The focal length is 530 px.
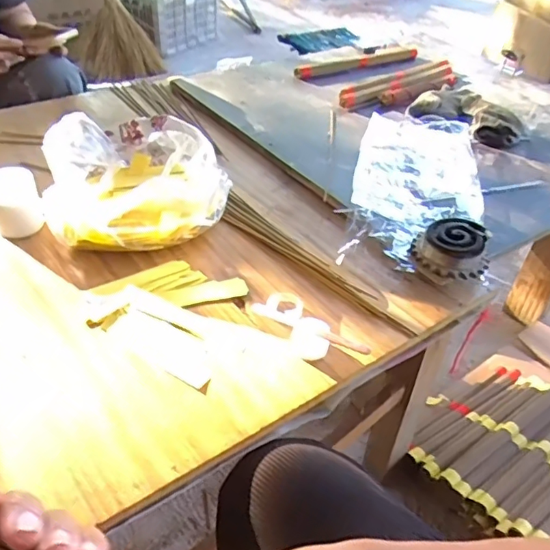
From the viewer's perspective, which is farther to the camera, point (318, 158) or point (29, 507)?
point (318, 158)

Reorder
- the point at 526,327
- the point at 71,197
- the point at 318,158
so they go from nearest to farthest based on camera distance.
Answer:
the point at 71,197 → the point at 318,158 → the point at 526,327

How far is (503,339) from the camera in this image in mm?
1112

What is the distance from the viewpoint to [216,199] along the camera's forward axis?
670mm

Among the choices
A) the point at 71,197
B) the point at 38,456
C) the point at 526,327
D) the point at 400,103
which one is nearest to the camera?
the point at 38,456

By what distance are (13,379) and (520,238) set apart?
23.32 inches

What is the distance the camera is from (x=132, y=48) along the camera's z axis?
212.2 cm

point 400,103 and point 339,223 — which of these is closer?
point 339,223

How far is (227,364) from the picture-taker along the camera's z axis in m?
0.502

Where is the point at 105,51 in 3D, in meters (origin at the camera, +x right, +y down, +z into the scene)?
(-0.680, -0.897, 2.112)

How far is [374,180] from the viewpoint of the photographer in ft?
2.325

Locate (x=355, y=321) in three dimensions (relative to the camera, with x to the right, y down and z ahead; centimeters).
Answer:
(8.6, 5.0, 56.0)

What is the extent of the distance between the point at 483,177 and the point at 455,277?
0.245 metres

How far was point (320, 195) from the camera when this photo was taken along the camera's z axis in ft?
2.368

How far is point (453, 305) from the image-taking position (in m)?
0.587

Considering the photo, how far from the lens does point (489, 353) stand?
110.6cm

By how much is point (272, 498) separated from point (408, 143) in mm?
580

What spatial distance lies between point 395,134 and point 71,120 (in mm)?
475

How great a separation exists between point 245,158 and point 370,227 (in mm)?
261

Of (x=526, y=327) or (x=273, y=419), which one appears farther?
(x=526, y=327)

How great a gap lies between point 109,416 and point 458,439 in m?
0.625

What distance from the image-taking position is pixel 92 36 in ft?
6.999

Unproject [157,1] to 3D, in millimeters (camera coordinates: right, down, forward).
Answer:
(-513, -1196, 2300)
